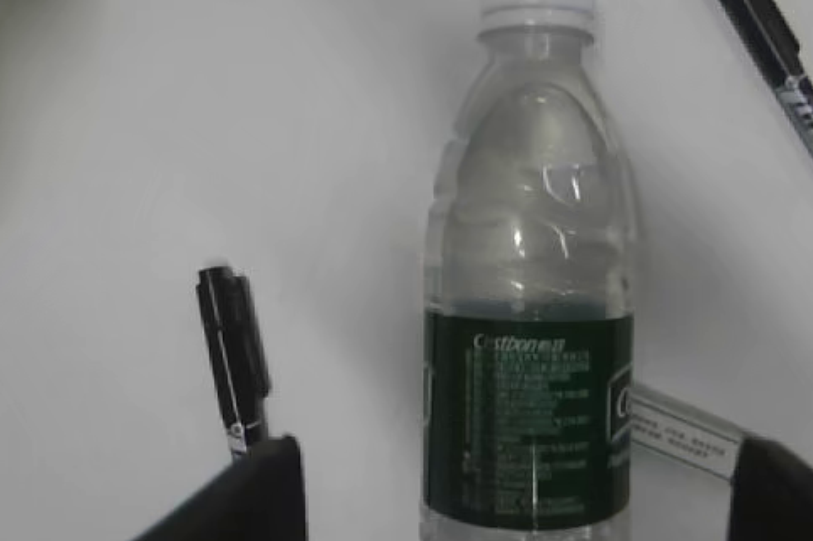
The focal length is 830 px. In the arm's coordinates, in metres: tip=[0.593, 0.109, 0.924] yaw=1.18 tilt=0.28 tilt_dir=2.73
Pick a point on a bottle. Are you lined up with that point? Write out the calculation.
Bottle: at (528, 231)
Where the gripper would land: (506, 371)
Gap right in the image ≈ 0.006 m
Gap up in the image ≈ 0.036 m
Image right, in the arm's axes = (cos(yaw), sin(yaw)) = (cos(1.18), sin(1.18)) = (0.381, 0.925)
Image up, in the arm's axes = (-sin(yaw), cos(yaw)) = (-0.925, 0.381)
Move = gap right × image right + gap up × image up = 0.006 × (0.381, 0.925) + 0.036 × (-0.925, 0.381) = (-0.031, 0.019) m
New position = tip + move = (0.593, 0.109) + (-0.031, 0.019) = (0.562, 0.128) m
Length of the move = √((-0.031)² + 0.019²) = 0.036 m
Lined up (within 0.02 m)? 0.036 ≥ 0.02, so no
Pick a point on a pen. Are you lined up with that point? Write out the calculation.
Pen: at (764, 32)
Where the gripper would land: (506, 371)
Gap right in the image ≈ 0.079 m
Gap up in the image ≈ 0.096 m
Image right, in the arm's axes = (cos(yaw), sin(yaw)) = (cos(1.18), sin(1.18)) = (0.381, 0.925)
Image up, in the arm's axes = (-sin(yaw), cos(yaw)) = (-0.925, 0.381)
Move = gap right × image right + gap up × image up = 0.079 × (0.381, 0.925) + 0.096 × (-0.925, 0.381) = (-0.059, 0.110) m
New position = tip + move = (0.593, 0.109) + (-0.059, 0.110) = (0.534, 0.219) m
Length of the move = √((-0.059)² + 0.110²) = 0.125 m
Lined up (within 0.02 m)? 0.125 ≥ 0.02, so no
